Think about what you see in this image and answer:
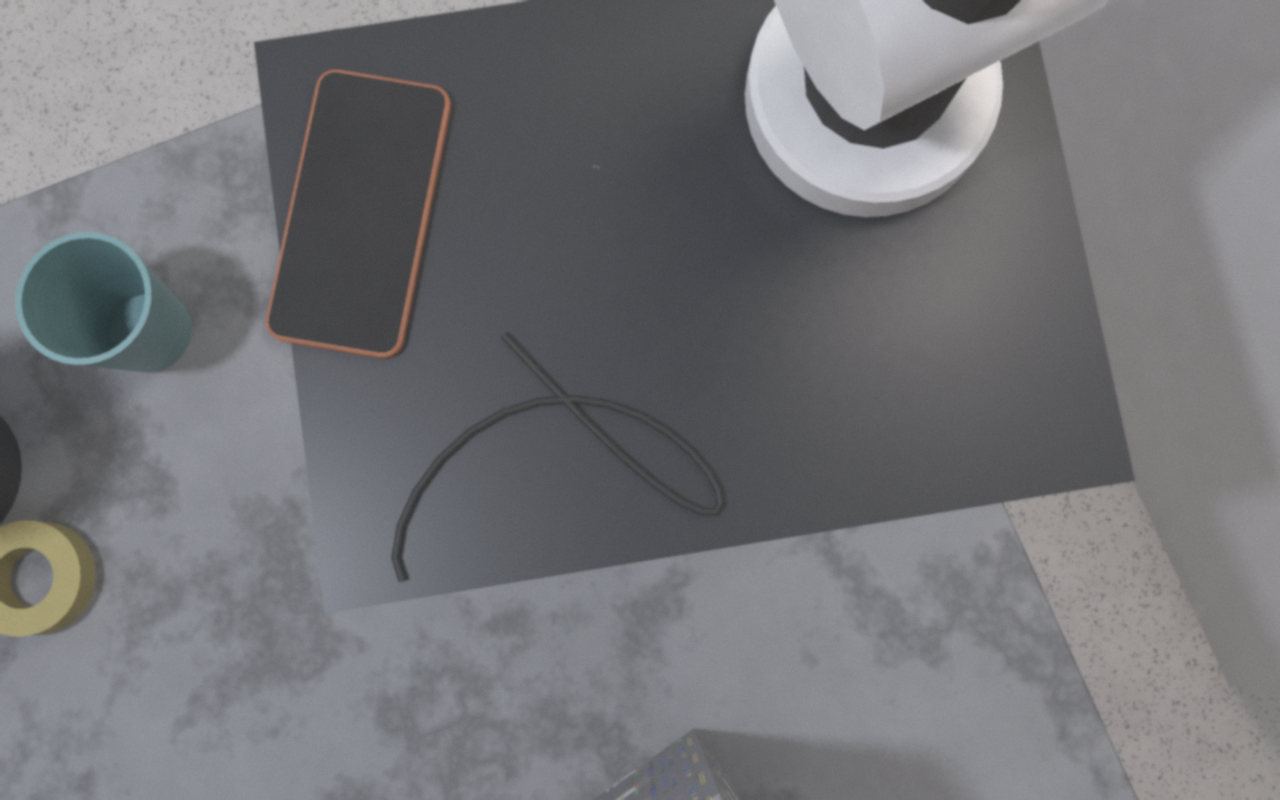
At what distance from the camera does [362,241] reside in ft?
2.25

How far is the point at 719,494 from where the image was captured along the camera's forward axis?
670mm

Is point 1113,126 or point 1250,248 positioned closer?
point 1250,248

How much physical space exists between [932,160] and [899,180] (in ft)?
0.07

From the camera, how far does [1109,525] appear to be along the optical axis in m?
1.35

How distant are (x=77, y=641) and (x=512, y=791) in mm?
246

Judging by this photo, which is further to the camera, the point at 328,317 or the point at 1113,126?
the point at 1113,126

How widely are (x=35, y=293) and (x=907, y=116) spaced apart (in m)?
0.44

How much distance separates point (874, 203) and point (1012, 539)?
0.20 m

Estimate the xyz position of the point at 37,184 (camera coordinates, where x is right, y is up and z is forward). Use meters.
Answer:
(-0.679, 0.243, 1.396)

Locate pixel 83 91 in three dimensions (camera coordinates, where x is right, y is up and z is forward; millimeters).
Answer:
(-634, 352, 1412)

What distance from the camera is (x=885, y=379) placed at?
68.4 cm

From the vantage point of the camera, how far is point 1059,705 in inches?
25.98

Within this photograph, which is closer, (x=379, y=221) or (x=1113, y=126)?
(x=379, y=221)

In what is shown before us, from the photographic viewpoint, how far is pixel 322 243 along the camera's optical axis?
0.69 meters

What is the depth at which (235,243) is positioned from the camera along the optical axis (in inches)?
27.30

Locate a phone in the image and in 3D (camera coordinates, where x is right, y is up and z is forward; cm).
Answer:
[358,214], at (-15.6, 10.3, 68.7)

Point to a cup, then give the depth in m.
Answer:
[100, 306], 0.668 m

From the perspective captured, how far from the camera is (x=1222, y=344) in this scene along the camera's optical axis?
1.06 metres
